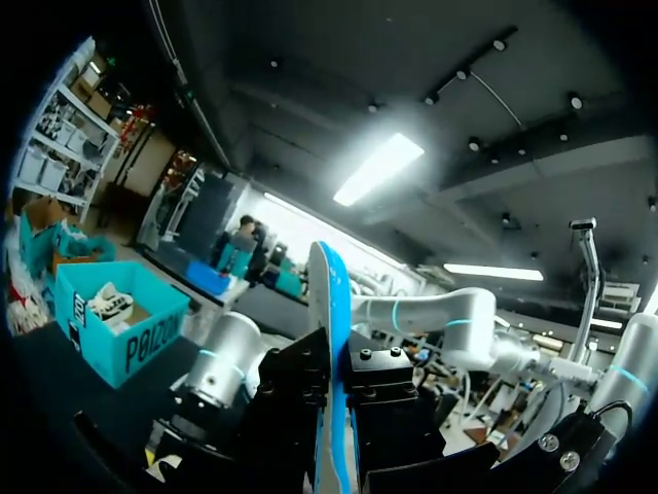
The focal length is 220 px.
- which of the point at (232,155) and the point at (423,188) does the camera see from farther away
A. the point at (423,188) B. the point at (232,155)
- B
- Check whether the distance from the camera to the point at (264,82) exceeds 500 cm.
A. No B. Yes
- A
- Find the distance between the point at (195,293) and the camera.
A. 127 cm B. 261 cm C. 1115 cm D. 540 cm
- A
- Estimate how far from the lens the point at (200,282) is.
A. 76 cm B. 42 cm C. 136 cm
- C
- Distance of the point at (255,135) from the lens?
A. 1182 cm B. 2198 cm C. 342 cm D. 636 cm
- C
